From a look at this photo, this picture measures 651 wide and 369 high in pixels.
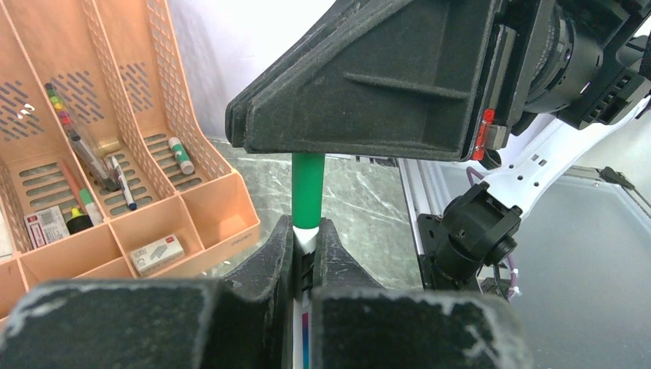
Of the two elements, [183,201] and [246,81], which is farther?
[246,81]

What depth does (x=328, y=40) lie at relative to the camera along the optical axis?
9.8cm

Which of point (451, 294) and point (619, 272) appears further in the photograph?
point (619, 272)

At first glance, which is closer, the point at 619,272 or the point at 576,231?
the point at 619,272

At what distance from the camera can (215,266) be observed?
1.464ft

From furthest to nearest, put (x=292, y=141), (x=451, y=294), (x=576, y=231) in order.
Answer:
(x=576, y=231)
(x=292, y=141)
(x=451, y=294)

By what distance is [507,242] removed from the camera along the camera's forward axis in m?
0.39

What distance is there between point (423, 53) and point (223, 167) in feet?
1.35

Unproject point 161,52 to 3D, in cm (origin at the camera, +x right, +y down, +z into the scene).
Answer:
(-24.7, -20.3, 49.9)

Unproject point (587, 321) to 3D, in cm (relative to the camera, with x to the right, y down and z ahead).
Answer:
(38.5, 19.7, 47.9)

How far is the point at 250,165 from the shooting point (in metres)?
0.60

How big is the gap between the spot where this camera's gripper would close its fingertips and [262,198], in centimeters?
41.1

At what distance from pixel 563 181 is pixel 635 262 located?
0.692 feet

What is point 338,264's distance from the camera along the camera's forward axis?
0.09 metres

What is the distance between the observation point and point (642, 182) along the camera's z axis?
0.82 m

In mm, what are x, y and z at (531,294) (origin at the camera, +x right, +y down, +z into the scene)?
(313, 163, 496)

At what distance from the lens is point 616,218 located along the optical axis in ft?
2.20

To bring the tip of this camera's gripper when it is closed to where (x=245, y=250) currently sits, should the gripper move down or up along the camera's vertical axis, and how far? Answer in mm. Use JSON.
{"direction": "down", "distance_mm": 73}

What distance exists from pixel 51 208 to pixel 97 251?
138 millimetres

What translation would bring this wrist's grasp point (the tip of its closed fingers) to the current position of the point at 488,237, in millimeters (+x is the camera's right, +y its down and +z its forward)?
(199, 42, 239)

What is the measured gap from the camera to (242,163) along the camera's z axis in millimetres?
602

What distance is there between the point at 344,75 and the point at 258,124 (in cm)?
3.0

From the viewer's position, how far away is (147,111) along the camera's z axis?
0.58m

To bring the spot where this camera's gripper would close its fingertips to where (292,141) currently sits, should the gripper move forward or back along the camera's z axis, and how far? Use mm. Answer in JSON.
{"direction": "back", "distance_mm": 52}

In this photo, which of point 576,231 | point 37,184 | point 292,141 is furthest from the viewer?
point 576,231

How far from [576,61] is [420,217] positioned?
1.364 ft

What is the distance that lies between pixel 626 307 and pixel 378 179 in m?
0.43
